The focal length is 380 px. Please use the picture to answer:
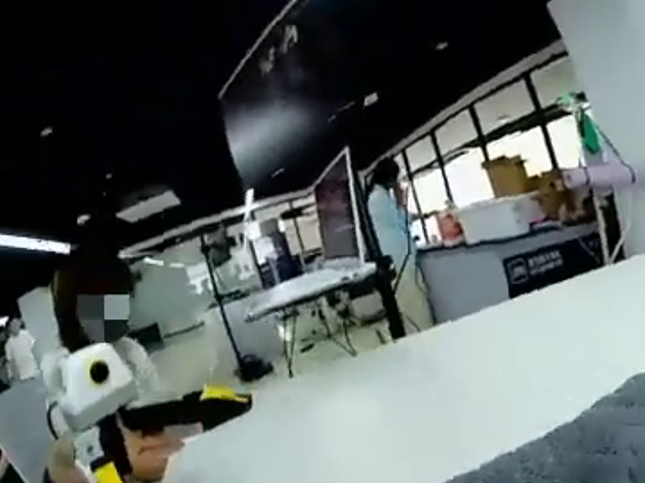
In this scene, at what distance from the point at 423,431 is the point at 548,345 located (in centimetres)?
30.5

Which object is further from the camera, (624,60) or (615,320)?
(624,60)

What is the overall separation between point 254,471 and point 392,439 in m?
0.183

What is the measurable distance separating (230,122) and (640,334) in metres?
1.040

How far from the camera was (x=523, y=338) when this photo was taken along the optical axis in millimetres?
609

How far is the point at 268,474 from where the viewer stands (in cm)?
39.2

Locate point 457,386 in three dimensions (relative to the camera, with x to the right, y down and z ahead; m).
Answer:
(0.192, 0.206, 0.490)

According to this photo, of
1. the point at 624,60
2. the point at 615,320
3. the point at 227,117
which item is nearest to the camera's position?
the point at 615,320

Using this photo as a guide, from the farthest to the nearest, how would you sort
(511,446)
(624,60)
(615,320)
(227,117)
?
1. (624,60)
2. (227,117)
3. (615,320)
4. (511,446)

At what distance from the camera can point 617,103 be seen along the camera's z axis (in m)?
1.642

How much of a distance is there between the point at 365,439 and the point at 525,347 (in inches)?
13.34

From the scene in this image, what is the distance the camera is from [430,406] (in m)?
0.453

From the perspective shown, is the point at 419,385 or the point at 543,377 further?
the point at 419,385

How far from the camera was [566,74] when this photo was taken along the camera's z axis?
2227 mm

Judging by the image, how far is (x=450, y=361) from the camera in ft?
2.039

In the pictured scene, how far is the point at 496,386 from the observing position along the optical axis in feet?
1.438

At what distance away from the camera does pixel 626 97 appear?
5.144 feet

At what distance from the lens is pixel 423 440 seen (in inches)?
14.22

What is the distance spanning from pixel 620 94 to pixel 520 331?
193.4cm

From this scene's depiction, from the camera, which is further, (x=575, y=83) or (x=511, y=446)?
(x=575, y=83)

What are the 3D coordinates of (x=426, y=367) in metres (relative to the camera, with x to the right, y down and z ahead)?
(0.183, 0.221, 0.626)

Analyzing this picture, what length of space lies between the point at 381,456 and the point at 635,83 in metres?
2.320

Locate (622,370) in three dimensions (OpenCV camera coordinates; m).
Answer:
(0.370, 0.140, 0.342)
